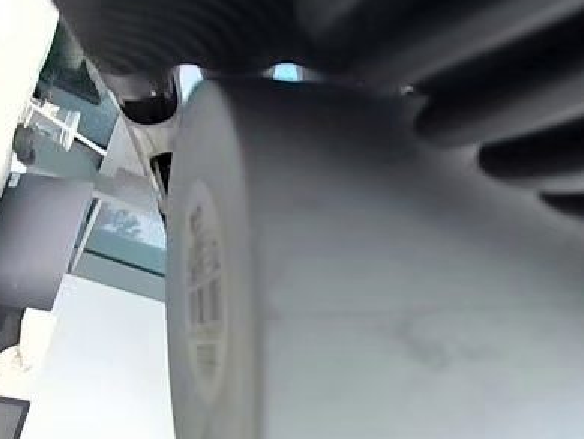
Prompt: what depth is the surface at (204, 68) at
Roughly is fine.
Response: 8 centimeters

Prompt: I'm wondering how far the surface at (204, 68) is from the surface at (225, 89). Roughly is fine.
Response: 1 centimeter

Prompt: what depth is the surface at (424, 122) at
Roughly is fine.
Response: 7 centimeters

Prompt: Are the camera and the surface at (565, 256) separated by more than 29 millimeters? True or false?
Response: True

